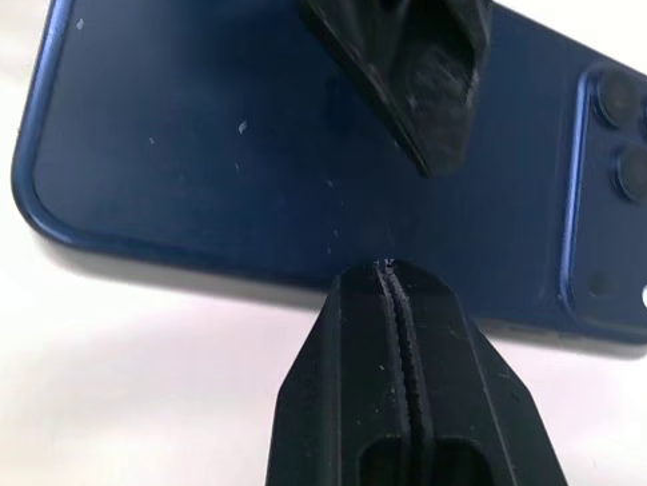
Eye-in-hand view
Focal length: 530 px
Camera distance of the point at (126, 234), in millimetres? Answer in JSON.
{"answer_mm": 89}
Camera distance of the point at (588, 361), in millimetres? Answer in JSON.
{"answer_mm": 128}
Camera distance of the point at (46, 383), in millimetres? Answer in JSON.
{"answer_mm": 90}
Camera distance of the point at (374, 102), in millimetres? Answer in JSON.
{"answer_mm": 78}
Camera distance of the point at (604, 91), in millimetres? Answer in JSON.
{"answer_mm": 130}
